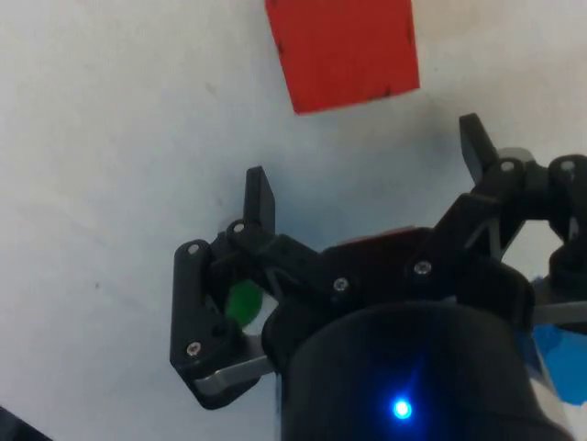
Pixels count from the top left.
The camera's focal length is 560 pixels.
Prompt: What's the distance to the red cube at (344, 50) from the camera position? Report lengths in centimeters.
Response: 20 centimeters

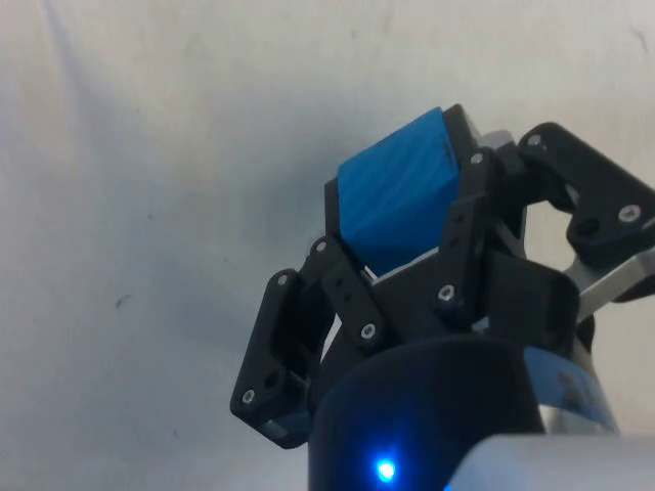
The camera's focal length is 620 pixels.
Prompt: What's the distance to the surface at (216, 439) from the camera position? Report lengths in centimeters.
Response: 48 centimeters

